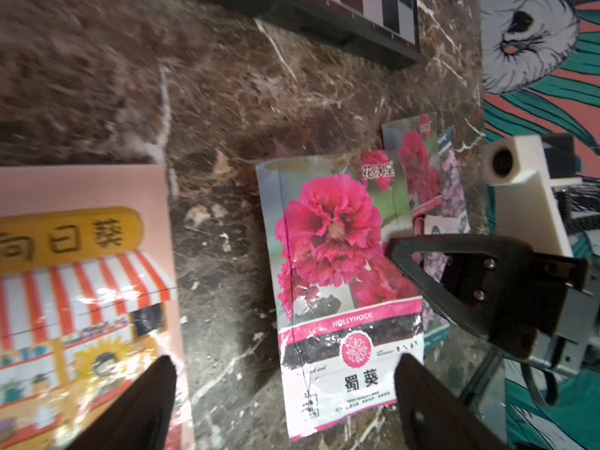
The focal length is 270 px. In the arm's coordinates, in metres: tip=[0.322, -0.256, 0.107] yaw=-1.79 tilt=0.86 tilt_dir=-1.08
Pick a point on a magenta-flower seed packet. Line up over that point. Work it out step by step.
Magenta-flower seed packet: pixel (339, 272)
Spot straight below the gripper: (184, 310)
Gap right in the image ≈ 0.082 m
Gap up in the image ≈ 0.018 m
Image right, in the arm's axes = (cos(yaw), sin(yaw)) = (cos(-1.79), sin(-1.79)) = (-0.217, -0.976)
Image up, in the arm's axes = (-sin(yaw), cos(yaw)) = (0.976, -0.217)
Move = gap right * image right + gap up * image up = 0.082 * (-0.217, -0.976) + 0.018 * (0.976, -0.217) = (0.000, -0.084) m
Target = tip + move = (0.322, -0.256) + (0.000, -0.084) = (0.322, -0.340) m
Distance to move = sqrt(0.000^2 + (-0.084)^2) = 0.084 m
Already lined up (within 0.02 m)? 0.084 >= 0.02, so no
